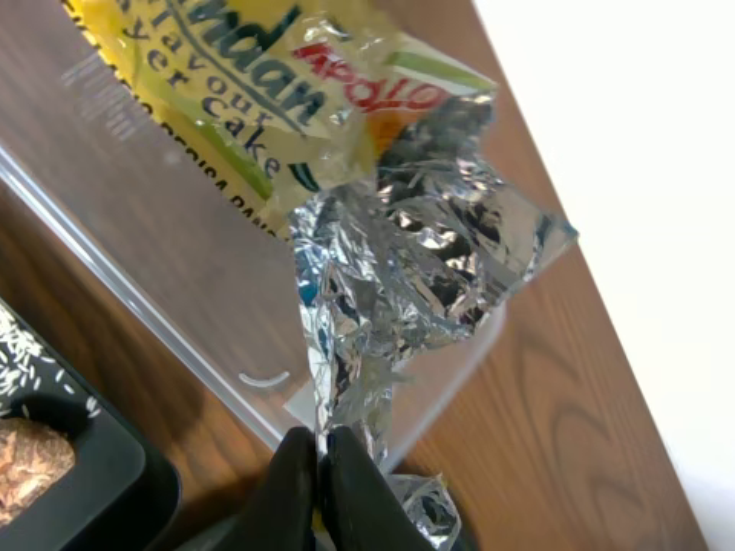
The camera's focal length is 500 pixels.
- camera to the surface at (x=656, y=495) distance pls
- 58.2 cm.
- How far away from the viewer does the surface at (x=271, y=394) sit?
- 30.0 cm.
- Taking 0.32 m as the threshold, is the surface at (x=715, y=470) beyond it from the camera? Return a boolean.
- True
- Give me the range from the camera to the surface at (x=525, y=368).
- 43.5 cm.
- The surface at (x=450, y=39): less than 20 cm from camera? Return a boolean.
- False
